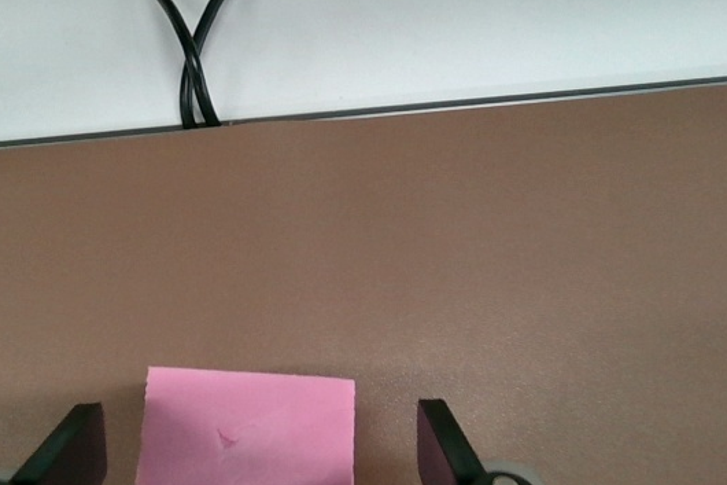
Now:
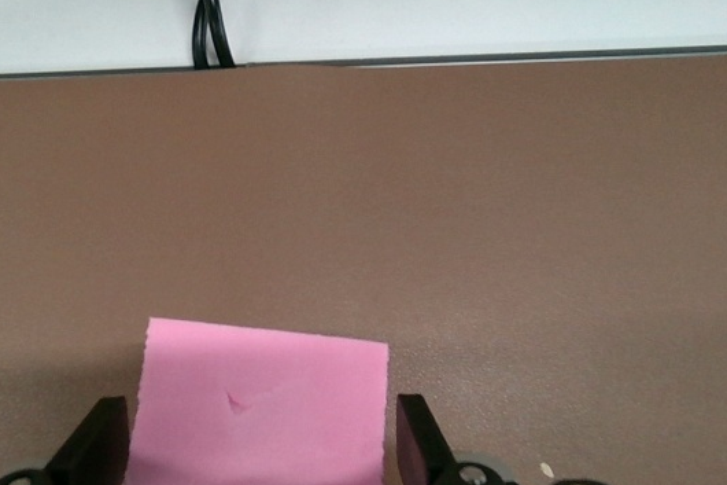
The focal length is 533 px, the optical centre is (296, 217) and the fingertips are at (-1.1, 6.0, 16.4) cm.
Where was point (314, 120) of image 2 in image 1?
[293, 170]
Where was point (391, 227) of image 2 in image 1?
[367, 265]
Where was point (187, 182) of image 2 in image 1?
[179, 233]
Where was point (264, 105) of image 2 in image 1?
[246, 159]
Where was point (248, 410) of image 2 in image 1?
[236, 444]
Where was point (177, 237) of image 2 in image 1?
[172, 284]
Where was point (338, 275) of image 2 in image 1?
[319, 312]
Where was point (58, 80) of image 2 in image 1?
[57, 145]
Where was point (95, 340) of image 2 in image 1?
[102, 381]
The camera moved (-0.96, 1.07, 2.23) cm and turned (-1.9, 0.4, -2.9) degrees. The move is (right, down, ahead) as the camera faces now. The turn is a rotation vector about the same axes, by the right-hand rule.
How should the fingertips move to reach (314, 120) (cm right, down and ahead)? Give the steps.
In image 1: (293, 170)
Lens distortion: small
Corrected for the turn = (293, 170) rotated by (1.9, -0.4, 2.9) degrees = (292, 152)
Parallax in y = 152 - 120 = 32 px
Pixels from centre = 152 - 217 = -65 px
Depth = (focal length * move down - pixels from centre * move ahead) / parallax = (533 * 1.07 - (-65) * 2.23) / 32 = (570.31 - (-144.95)) / 32 = 715.26 / 32 = 22.4 cm
Right of the camera = (x - centre x) * depth / focal length = (314 - 296) * 22.4 / 533 = 0.8 cm
Down from the camera = (y - centre y) * depth / focal length = (120 - 217) * 22.4 / 533 = -4.1 cm
Offset = (right, down, depth) - fingertips = (0.8, -4.1, 22.4) - (-1.1, 6.0, 16.4) = (1.9, -10.1, 6.0) cm
Between the fingers? no
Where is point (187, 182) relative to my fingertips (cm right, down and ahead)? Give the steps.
In image 1: (179, 233)
Lens distortion: small
Corrected for the turn = (179, 233) rotated by (1.9, -0.4, 2.9) degrees = (175, 209)
Parallax in y = 209 - 182 = 27 px
Pixels from centre = 209 - 217 = -8 px
Depth = (focal length * move down - pixels from centre * move ahead) / parallax = (533 * 1.07 - (-8) * 2.23) / 27 = (570.31 - (-17.84)) / 27 = 588.15 / 27 = 21.8 cm
Right of the camera = (x - centre x) * depth / focal length = (187 - 296) * 21.8 / 533 = -4.5 cm
Down from the camera = (y - centre y) * depth / focal length = (182 - 217) * 21.8 / 533 = -1.4 cm
Offset = (right, down, depth) - fingertips = (-4.5, -1.4, 21.8) - (-1.1, 6.0, 16.4) = (-3.4, -7.4, 5.4) cm
Between the fingers? no
